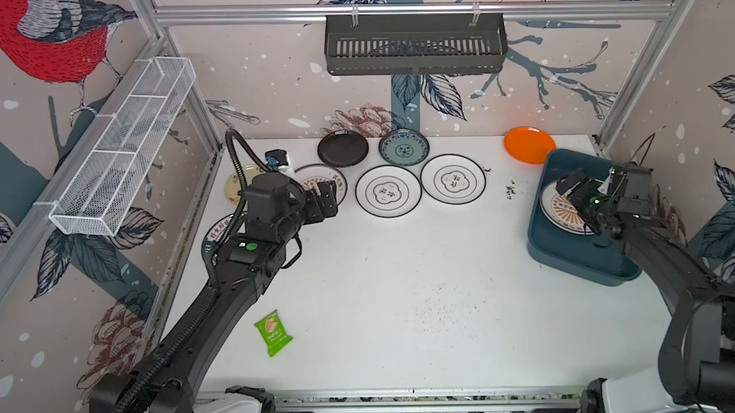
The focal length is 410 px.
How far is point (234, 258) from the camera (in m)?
0.57
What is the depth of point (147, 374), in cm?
41.8
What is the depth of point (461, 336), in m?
0.86
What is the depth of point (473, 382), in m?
0.82
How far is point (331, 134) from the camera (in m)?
1.21
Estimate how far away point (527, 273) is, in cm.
96.8
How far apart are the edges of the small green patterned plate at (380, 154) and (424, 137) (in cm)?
14.4
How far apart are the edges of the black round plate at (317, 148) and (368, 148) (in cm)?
14.9
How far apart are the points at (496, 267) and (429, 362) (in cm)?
26.9
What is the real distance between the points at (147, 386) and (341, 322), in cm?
50.6
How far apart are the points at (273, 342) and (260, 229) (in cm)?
34.9
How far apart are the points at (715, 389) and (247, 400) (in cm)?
61.2
